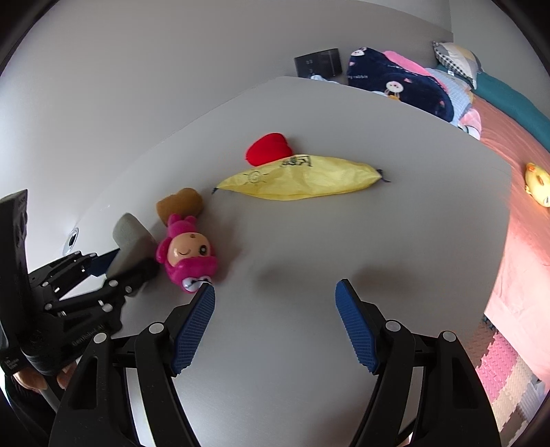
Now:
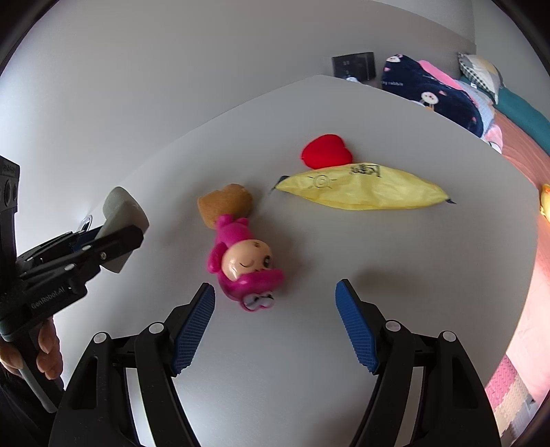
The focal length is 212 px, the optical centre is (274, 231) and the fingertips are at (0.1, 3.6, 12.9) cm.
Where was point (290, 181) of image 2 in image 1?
[229, 180]
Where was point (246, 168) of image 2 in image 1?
[202, 173]
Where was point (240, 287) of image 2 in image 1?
[177, 271]
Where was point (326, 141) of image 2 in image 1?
[267, 139]
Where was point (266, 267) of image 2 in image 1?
[202, 255]
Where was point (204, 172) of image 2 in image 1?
[165, 182]
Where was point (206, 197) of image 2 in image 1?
[162, 201]
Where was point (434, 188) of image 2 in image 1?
[364, 170]
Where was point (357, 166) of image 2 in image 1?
[288, 159]
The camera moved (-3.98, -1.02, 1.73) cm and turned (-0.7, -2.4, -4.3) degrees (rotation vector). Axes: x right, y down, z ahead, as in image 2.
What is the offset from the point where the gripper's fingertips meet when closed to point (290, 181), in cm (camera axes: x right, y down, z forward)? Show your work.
Match in image 1: (229, 180)
Lens distortion: small
With the camera's turn undone = (229, 180) rotated by (0.7, 2.4, 4.3) degrees = (242, 175)
Disparity in x = 242 − 290 = -48 px
Pixels from centre = 242 − 274 = -32 px
Depth = (focal length × move right − pixels from centre × move ahead) ÷ disparity = (212 × (-3.98) − (-32) × 1.73) ÷ (-48) = (-843.76 − (-55.36)) ÷ (-48) = -788.4 ÷ (-48) = 16.4 cm
Right of the camera = (x − centre x) × depth ÷ focal length = (290 − 274) × 16.4 ÷ 212 = 1.2 cm
Down from the camera = (y − centre y) × depth ÷ focal length = (181 − 231) × 16.4 ÷ 212 = -3.9 cm
Offset = (right, down, depth) − fingertips = (1.2, -3.9, 16.4) − (0.1, 3.6, 12.9) = (1.1, -7.5, 3.5) cm
Is that point where the fingertips would close? no
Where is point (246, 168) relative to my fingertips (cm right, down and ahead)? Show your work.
Match in image 1: (202, 173)
Lens distortion: too large to triangulate
Estimated depth ≈ 21.8 cm
Right of the camera ≈ -3.0 cm
Down from the camera ≈ -6.7 cm
Offset = (right, down, depth) − fingertips = (-3.0, -6.7, 21.8) − (0.1, 3.6, 12.9) = (-3.1, -10.3, 8.9) cm
Is that point where the fingertips would close? no
